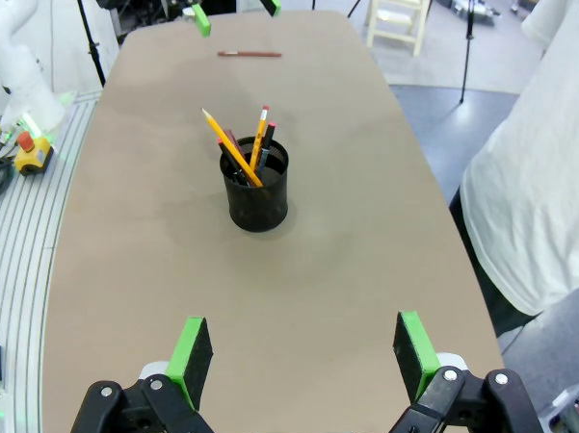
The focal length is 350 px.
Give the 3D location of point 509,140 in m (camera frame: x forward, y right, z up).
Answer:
(0.487, 0.359, 0.127)

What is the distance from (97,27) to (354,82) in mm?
1698

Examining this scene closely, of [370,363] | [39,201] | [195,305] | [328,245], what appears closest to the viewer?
[370,363]

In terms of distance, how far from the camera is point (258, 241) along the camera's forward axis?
46.4cm

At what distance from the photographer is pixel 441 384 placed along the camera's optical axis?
84mm

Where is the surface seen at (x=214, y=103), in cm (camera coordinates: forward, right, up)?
(62.1, -14.0, 21.1)

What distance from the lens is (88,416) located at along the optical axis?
0.078 metres

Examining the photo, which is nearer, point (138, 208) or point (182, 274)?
point (182, 274)

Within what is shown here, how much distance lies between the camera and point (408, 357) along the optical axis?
110mm

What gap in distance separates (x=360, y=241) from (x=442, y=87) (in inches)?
89.99

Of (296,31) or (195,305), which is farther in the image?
(296,31)

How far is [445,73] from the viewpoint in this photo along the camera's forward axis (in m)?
2.359

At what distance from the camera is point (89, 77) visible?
5.544 ft

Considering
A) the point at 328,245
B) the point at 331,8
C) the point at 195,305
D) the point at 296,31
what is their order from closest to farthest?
the point at 195,305, the point at 328,245, the point at 296,31, the point at 331,8

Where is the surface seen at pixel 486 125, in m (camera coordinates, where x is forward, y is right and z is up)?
(2.070, 1.340, 0.631)

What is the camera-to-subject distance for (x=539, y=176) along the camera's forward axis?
1.402 feet

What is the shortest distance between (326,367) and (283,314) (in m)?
0.081

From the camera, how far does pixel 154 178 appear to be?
1.710 feet

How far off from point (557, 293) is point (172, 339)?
0.612 metres

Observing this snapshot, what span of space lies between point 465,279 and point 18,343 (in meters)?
0.763

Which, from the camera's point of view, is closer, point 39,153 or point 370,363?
point 370,363

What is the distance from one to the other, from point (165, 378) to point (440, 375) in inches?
3.30

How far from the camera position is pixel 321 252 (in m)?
0.457
